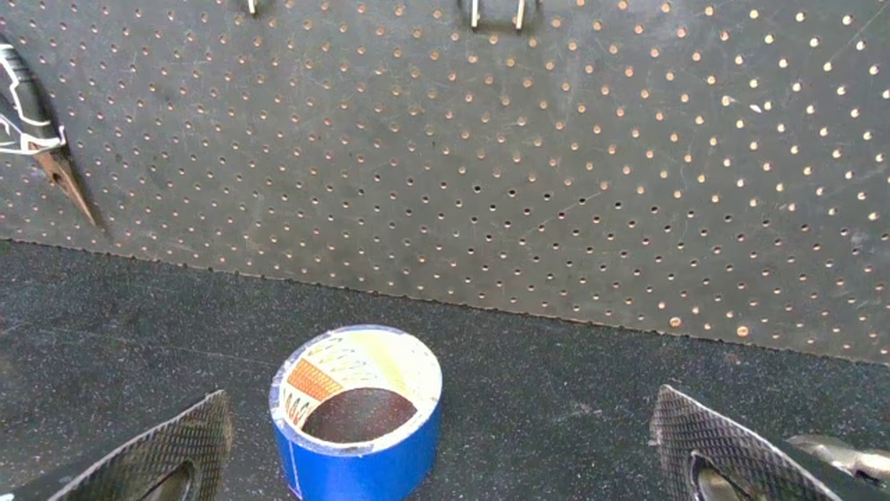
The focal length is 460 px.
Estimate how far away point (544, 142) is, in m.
0.317
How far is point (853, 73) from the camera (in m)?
0.269
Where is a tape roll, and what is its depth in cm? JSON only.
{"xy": [351, 465], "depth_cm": 20.3}
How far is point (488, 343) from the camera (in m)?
0.347
